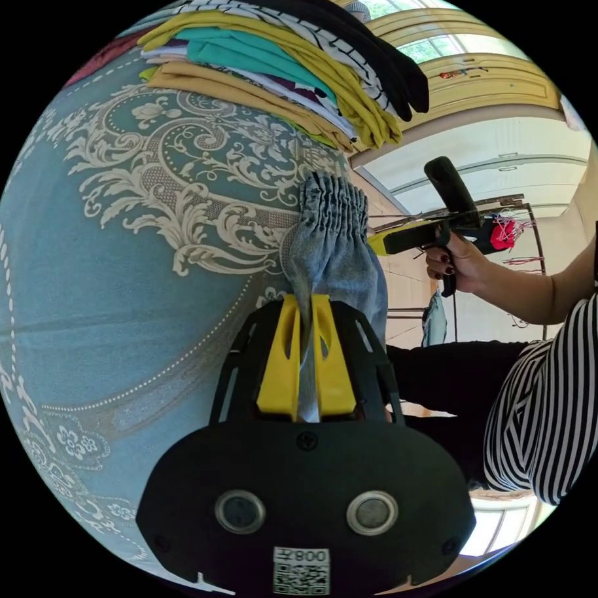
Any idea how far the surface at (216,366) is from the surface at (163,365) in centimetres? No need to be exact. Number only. 5
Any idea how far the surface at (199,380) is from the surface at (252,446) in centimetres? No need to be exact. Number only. 12
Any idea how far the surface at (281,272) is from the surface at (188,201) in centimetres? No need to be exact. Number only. 12
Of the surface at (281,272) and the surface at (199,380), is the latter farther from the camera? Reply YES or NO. NO
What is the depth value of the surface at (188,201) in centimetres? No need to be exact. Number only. 14
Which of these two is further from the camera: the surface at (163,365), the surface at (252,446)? surface at (163,365)
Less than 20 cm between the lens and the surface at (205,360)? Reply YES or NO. YES
